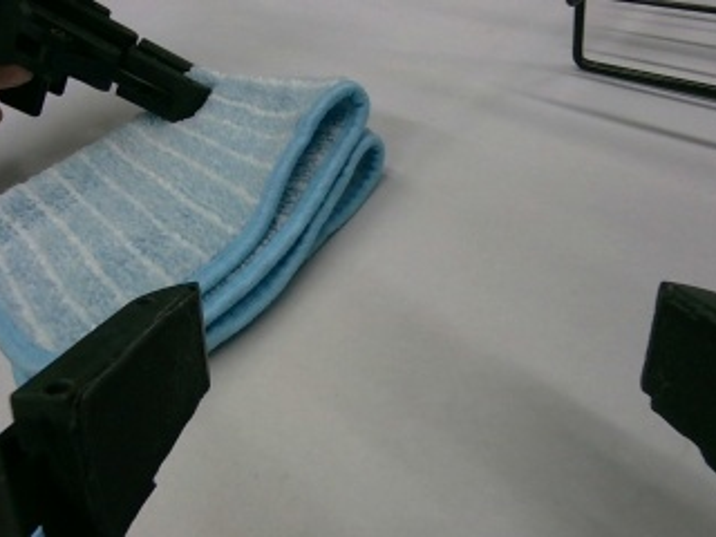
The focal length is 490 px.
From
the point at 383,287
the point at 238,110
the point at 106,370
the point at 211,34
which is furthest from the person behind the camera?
the point at 211,34

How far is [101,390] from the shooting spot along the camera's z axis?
0.206ft

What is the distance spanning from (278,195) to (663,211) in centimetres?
13.4

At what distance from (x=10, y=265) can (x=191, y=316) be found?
16.6 cm

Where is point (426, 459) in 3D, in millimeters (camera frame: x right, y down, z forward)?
(19, 53, 134)

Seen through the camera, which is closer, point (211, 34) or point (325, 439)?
point (325, 439)

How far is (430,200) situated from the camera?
189 millimetres

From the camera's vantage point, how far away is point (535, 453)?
0.415 ft

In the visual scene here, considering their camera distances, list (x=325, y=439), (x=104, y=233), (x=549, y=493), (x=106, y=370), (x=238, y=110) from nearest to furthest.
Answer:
(x=106, y=370)
(x=549, y=493)
(x=325, y=439)
(x=104, y=233)
(x=238, y=110)

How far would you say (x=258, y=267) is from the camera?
168 millimetres

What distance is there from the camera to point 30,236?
0.691 ft

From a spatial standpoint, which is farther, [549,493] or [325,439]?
[325,439]

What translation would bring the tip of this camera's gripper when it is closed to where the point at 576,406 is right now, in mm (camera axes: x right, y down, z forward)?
(46, 31, 19)

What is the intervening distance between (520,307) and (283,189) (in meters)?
0.094

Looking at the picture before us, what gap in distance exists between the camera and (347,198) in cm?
19.6

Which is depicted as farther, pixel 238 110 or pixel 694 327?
pixel 238 110

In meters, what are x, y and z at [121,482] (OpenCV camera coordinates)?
(-0.031, 0.029, 0.066)

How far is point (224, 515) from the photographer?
140mm

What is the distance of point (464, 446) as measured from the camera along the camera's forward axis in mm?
133

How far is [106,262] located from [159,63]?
0.362ft

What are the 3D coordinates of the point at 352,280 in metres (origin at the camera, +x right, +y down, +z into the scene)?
(-0.002, 0.004, 0.177)

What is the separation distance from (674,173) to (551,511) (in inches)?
4.84

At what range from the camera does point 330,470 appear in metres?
0.139

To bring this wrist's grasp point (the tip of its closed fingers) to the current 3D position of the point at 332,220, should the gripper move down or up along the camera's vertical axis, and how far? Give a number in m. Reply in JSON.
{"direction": "up", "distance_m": 0.025}

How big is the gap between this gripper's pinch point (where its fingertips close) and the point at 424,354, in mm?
46

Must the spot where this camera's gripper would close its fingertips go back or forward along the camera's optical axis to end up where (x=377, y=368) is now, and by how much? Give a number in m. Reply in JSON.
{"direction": "forward", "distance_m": 0.042}

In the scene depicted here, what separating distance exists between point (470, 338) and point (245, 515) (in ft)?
0.274
